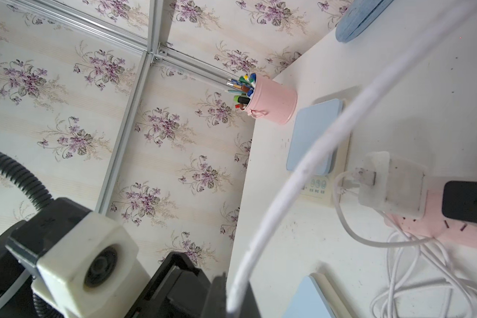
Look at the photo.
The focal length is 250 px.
<question>Should a helper move the white charging plug at (390,177) left or right, as seen here, to put it in line with the gripper?</question>
<answer>left</answer>
<question>If the gripper travels 20 centimeters the way it's pointing, do its fingertips pass the point level with the white charging plug at (390,177)? Answer yes or no.</question>
<answer>yes</answer>
